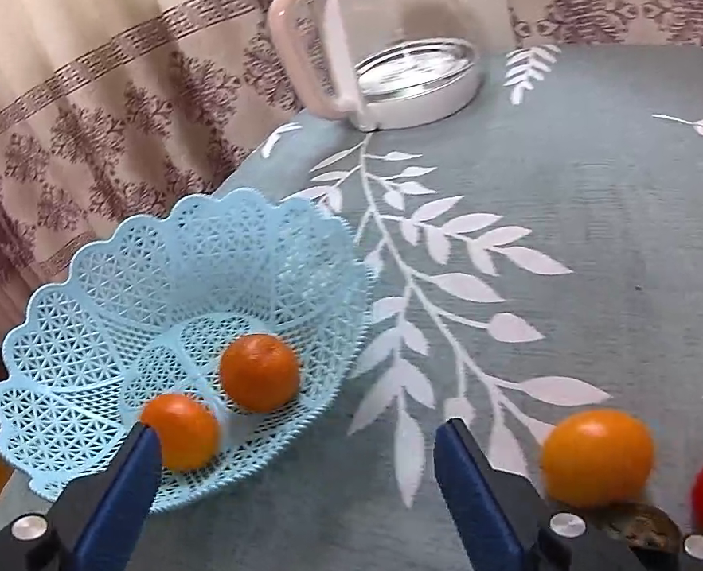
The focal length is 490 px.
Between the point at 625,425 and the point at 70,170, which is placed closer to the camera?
the point at 625,425

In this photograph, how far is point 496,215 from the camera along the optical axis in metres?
0.30

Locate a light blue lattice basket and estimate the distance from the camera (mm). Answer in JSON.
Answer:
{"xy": [80, 301], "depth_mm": 284}

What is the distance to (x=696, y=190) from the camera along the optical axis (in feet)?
0.85

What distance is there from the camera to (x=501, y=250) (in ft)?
0.92

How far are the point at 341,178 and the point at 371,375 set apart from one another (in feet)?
0.65

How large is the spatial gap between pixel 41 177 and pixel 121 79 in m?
0.53

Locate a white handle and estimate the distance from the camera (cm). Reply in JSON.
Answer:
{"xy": [300, 52], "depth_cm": 38.1}

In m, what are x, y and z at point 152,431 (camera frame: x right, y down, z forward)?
(-0.045, 0.034, 0.102)

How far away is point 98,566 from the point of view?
0.07 meters

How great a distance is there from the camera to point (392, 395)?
9.12 inches

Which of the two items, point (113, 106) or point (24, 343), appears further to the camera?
point (113, 106)

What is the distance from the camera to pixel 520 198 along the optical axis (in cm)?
30.8

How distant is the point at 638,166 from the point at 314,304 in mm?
244

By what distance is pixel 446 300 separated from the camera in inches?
10.55

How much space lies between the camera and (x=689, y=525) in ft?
0.45

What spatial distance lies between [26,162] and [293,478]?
46.03 inches

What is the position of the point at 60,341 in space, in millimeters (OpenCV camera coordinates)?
(-181, 35, 266)

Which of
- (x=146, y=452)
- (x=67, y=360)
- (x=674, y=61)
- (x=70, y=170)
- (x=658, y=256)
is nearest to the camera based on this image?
(x=146, y=452)
